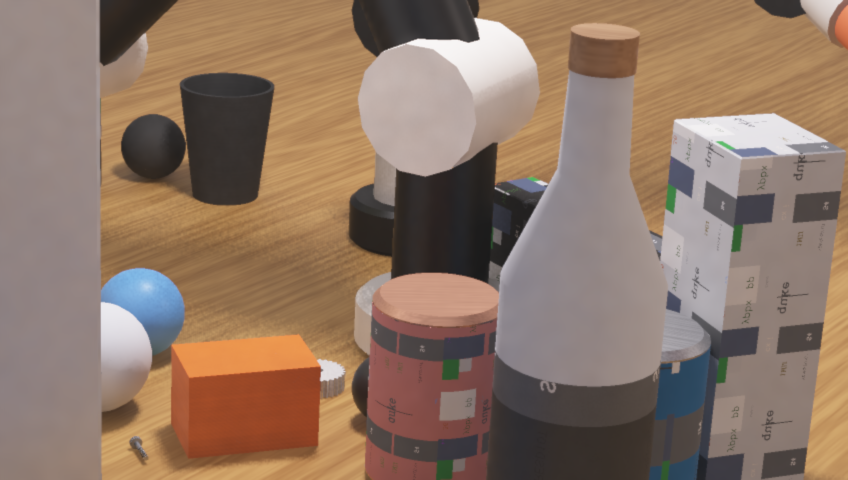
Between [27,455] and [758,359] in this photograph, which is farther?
[758,359]

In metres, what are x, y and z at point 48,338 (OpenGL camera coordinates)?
(-0.187, -0.049, -0.956)

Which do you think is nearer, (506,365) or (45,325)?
(506,365)

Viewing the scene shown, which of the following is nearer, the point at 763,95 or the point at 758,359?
the point at 758,359

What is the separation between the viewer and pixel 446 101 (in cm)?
116.7

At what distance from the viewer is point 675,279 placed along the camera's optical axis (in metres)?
1.063

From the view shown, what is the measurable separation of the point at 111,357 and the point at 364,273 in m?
0.314

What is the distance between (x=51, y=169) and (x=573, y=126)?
26.2 cm

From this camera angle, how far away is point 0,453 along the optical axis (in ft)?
3.120

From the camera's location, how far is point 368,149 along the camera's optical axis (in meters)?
1.683

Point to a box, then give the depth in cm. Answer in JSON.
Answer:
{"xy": [753, 281], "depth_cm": 101.6}

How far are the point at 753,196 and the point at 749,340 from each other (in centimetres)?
8.2

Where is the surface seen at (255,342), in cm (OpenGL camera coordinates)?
(-9.9, -6.0, -113.1)

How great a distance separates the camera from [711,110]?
1.865 metres

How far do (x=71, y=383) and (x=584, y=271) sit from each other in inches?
11.46

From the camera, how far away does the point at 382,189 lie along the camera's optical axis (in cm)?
143.2

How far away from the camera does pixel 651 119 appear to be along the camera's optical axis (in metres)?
1.823

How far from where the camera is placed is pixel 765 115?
3.502ft

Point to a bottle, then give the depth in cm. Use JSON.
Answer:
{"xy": [582, 295], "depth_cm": 83.6}
